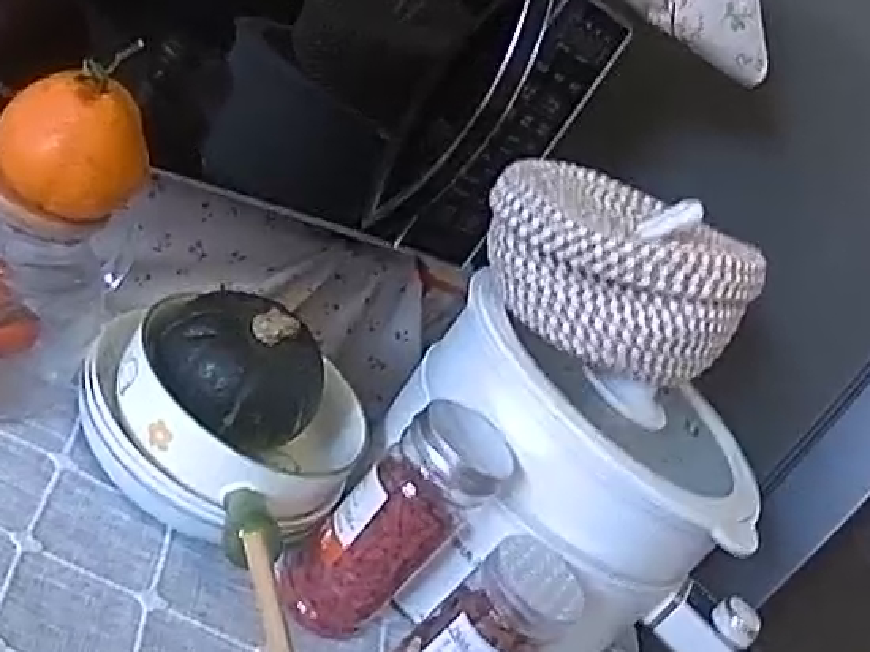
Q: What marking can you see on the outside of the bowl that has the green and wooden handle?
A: There is a small orange flower on its pale side.
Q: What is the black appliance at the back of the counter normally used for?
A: heating food
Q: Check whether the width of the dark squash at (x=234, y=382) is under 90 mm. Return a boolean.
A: False
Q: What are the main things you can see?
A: orange fruit, dark squash, bowls, jars, white pot, woven basket, microwave
